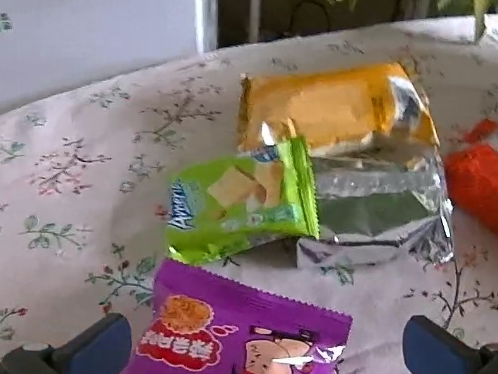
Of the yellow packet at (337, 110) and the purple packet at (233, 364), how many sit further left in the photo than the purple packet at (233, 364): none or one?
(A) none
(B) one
A

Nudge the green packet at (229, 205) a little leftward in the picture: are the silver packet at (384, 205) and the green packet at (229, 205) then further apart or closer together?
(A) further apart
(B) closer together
A

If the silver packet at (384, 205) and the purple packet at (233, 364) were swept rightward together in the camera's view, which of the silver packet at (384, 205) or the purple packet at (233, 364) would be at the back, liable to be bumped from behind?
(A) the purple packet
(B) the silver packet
A

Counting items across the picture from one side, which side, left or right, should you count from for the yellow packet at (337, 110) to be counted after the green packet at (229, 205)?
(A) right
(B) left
B

